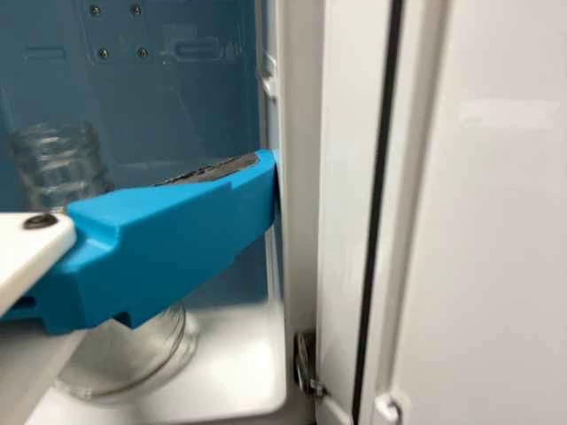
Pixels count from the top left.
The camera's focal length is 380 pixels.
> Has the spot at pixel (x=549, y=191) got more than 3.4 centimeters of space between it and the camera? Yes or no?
Yes.
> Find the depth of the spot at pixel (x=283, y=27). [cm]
12.9 centimeters.
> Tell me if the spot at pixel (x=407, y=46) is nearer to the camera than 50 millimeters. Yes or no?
No.
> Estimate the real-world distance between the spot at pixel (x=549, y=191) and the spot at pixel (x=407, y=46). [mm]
47 millimeters.
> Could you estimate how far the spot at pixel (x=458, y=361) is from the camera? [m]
0.112 meters.
